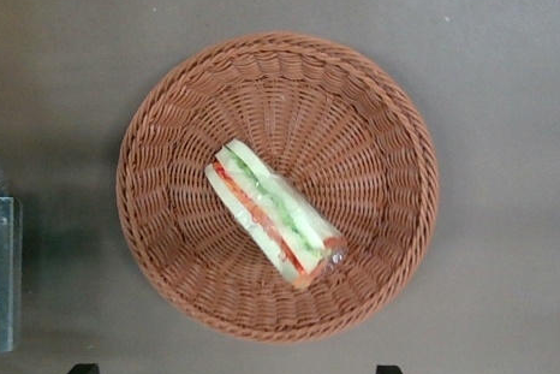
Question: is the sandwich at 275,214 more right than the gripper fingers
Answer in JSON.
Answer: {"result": true}

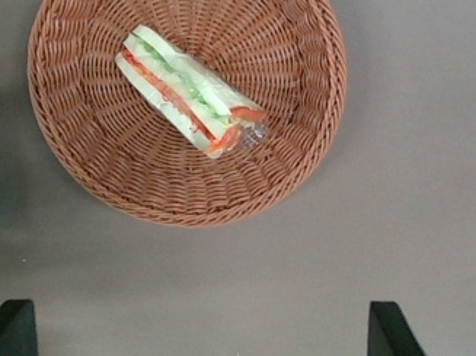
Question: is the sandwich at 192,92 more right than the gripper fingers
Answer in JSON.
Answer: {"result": false}

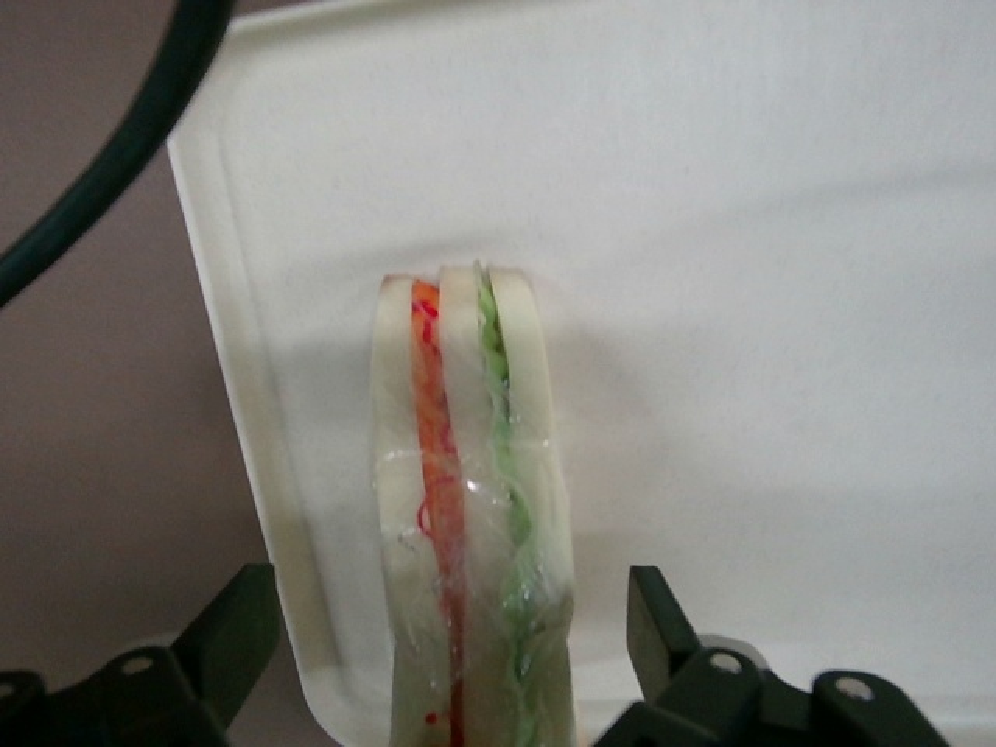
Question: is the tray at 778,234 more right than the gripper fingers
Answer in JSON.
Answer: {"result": true}

